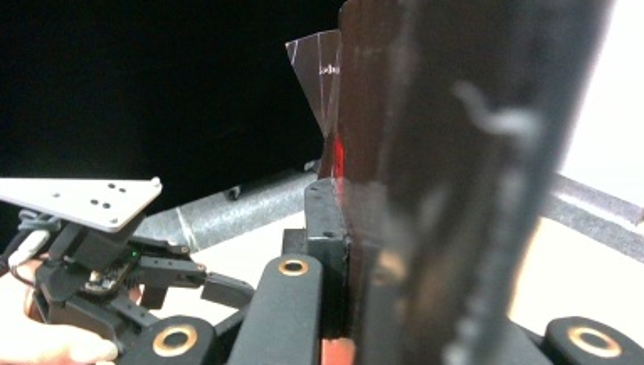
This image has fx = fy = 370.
The real-world distance between the point at (125, 318) and the point at (120, 116) is approximately 114.0 cm.
Measured from the camera, the closer of the point at (113, 105) and the point at (575, 355) is the point at (575, 355).
The range from the camera to the point at (2, 74) is 96.8 cm.
The camera is separated from the point at (190, 27) by 115.8 cm.
The point at (120, 116) is at a depth of 117.5 cm.
The range from the camera to the point at (567, 204) is 148.0 cm.
The picture puts the point at (125, 318) at a depth of 21.8 cm.
